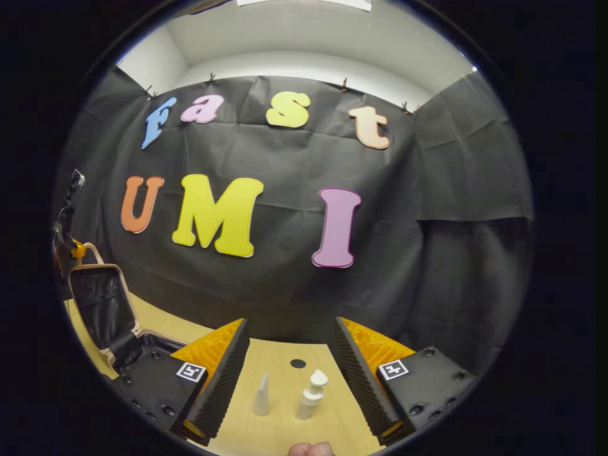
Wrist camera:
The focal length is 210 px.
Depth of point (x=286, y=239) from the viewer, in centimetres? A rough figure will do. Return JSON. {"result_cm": 76}
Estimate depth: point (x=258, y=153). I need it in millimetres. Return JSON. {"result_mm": 793}
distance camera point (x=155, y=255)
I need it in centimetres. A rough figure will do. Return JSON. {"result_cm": 74}
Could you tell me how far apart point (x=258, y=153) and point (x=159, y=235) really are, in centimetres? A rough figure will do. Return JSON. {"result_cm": 59}
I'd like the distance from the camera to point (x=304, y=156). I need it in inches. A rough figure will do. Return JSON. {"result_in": 32}
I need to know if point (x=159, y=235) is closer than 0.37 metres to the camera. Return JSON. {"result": false}
